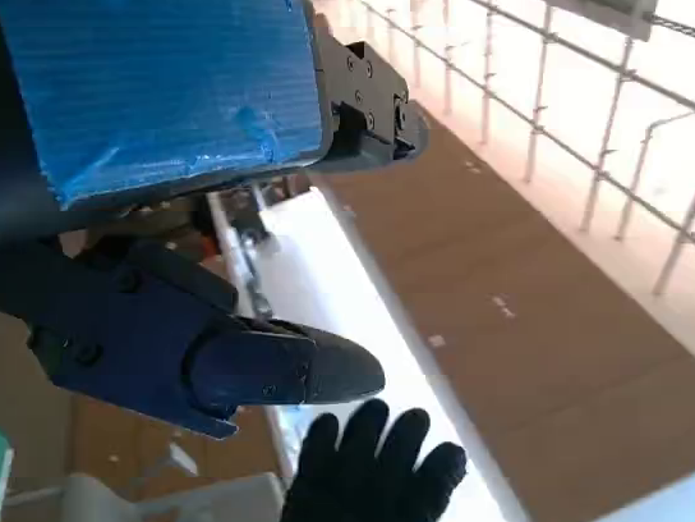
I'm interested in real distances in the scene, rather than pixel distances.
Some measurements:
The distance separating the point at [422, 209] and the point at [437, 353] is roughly 0.90 m.
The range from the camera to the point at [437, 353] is 2.06 m.
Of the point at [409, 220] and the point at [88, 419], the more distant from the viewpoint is the point at [409, 220].
